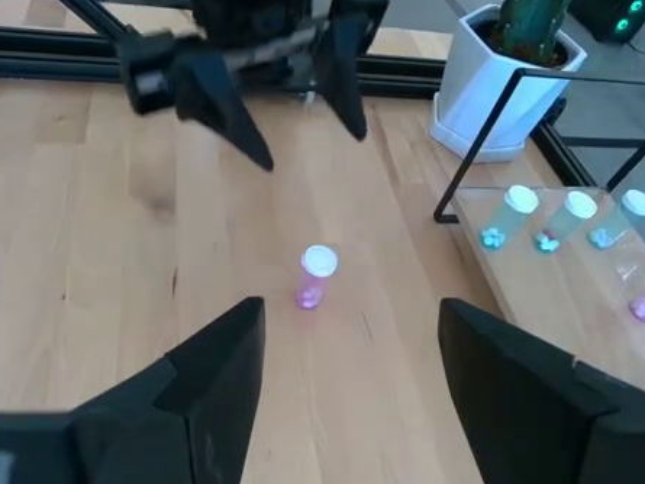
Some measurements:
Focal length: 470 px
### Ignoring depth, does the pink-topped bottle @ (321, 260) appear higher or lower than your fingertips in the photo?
higher

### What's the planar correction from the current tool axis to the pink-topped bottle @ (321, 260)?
right 0.2 cm and down 9.1 cm

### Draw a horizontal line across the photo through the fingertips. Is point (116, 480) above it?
no

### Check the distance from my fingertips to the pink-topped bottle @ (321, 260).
about 26.9 cm

